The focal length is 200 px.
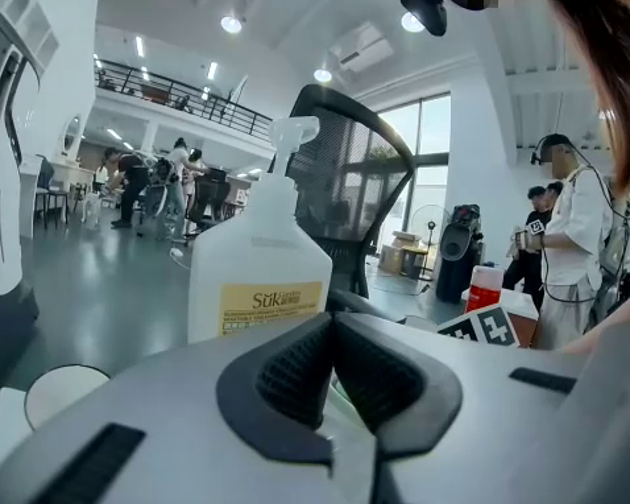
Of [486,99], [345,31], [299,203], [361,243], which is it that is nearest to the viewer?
[299,203]

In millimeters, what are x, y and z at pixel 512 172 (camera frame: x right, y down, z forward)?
(3733, -1359, 2556)

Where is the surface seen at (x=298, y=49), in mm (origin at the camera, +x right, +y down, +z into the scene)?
(-669, -6341, 4389)

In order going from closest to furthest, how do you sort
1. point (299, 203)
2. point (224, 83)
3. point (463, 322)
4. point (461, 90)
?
point (463, 322)
point (299, 203)
point (461, 90)
point (224, 83)

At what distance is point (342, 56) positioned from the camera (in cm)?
366.3

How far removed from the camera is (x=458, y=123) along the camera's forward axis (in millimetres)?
3258

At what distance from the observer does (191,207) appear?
275.0 centimetres

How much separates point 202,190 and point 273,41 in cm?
586.2

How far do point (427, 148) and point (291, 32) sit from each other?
17.514 ft

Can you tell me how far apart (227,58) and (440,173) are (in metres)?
7.35

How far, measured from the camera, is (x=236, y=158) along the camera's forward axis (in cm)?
631.1

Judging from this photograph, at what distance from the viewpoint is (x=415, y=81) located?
3.87 m

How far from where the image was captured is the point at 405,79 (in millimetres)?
3916

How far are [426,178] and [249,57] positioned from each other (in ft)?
22.07

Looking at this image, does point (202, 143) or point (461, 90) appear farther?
point (202, 143)

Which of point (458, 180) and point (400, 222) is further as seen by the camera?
point (400, 222)

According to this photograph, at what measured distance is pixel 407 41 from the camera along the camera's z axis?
303.7 cm

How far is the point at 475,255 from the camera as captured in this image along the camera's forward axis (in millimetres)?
2116

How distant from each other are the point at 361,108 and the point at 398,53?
6.32m

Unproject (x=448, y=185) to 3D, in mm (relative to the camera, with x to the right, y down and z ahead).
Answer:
(2894, -1362, 3596)

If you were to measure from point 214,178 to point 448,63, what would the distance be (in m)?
5.87

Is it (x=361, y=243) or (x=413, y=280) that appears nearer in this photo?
(x=361, y=243)

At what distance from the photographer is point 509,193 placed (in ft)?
8.71
